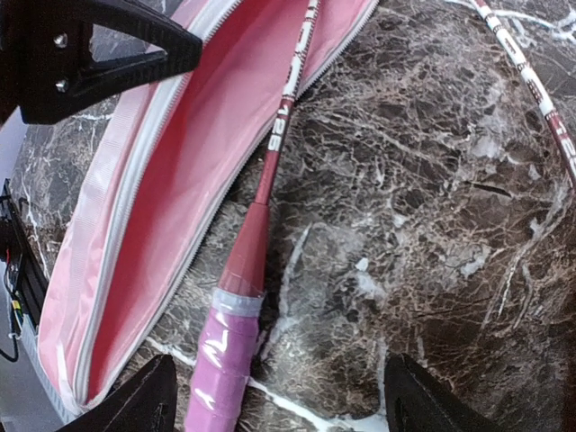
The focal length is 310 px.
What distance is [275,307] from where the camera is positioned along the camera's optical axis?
144mm

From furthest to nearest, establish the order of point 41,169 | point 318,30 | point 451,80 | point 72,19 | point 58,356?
point 41,169 > point 58,356 > point 318,30 > point 451,80 > point 72,19

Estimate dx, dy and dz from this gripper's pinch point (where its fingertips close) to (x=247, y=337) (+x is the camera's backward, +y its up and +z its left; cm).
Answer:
(-3.6, -0.2, 1.5)

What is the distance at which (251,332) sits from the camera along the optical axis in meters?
0.13

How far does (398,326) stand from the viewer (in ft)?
0.38

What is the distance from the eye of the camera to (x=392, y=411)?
0.282 ft

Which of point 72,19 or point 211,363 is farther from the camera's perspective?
point 211,363

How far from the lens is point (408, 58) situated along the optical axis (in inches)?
5.27

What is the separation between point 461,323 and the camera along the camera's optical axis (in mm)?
105

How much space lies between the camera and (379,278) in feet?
0.41

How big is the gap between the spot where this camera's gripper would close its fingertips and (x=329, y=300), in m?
0.05

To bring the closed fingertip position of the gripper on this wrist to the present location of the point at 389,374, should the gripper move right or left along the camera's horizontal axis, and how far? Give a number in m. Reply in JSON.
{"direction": "right", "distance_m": 0.038}

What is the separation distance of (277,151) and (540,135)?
0.12m

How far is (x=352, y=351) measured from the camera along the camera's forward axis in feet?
0.40

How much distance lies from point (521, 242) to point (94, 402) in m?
0.29

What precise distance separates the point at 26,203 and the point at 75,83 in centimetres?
37.9

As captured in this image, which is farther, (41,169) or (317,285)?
(41,169)

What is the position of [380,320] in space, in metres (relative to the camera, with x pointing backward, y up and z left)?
(-0.121, -0.044, -0.042)

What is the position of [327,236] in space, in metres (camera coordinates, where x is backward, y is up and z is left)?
(-0.139, -0.009, -0.022)

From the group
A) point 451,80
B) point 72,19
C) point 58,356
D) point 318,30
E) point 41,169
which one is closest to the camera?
point 72,19

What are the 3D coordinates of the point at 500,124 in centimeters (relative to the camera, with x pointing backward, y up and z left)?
(-10.8, 4.1, -9.8)

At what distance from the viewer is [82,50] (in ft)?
0.36

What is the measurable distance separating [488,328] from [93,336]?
0.711 feet

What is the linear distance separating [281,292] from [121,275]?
0.352ft

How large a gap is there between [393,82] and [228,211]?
0.11 m

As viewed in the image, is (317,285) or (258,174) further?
(258,174)

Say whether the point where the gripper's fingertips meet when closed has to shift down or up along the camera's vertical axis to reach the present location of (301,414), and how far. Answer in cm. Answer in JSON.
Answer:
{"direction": "down", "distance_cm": 4.3}
